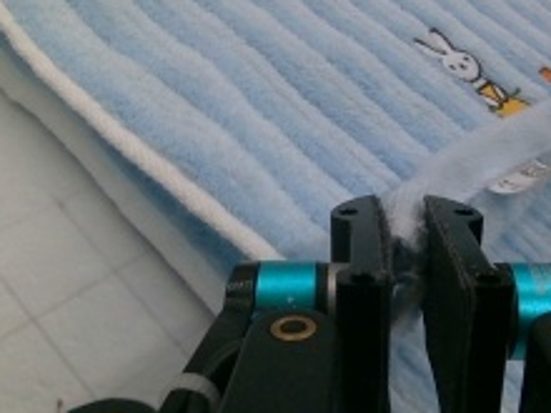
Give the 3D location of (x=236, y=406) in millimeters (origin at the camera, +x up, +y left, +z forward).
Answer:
(-21, 4, 57)

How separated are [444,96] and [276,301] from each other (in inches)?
5.39

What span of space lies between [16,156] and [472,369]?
123mm

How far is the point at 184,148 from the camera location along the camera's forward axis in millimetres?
147

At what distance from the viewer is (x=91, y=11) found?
174 mm

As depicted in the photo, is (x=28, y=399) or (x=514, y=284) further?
(x=28, y=399)

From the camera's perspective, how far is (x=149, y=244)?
13.9cm

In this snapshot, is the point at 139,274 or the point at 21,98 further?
the point at 21,98

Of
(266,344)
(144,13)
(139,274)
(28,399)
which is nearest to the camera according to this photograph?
(266,344)

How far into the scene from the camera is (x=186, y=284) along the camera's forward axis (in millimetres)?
134

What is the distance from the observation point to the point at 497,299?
2.85 inches

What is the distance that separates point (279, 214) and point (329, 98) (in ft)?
0.197

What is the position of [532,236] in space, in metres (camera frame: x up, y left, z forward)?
(-0.010, -0.083, 0.167)

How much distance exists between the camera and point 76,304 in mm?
126

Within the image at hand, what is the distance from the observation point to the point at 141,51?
0.562ft

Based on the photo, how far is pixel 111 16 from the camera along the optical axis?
0.176 m

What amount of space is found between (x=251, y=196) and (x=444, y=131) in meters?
0.081

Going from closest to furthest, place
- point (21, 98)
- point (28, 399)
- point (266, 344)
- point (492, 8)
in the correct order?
1. point (266, 344)
2. point (28, 399)
3. point (21, 98)
4. point (492, 8)

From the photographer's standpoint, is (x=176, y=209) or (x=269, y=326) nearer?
(x=269, y=326)

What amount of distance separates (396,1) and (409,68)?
44mm

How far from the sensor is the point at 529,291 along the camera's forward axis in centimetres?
7.6

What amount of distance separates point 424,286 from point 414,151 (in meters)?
0.083

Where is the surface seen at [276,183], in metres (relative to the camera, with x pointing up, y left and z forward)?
(0.006, -0.001, 0.146)
